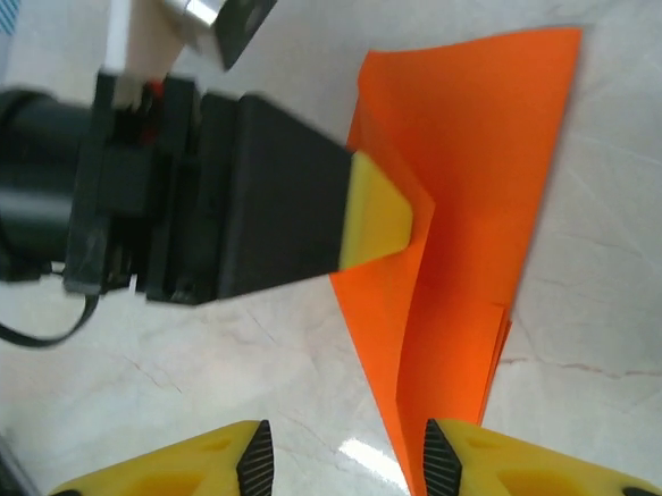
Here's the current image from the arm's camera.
[request] Straight-line distance, gripper fingertips to the paper seen at x=471, y=227? (Unit: m) Number only.
[reply] 0.102
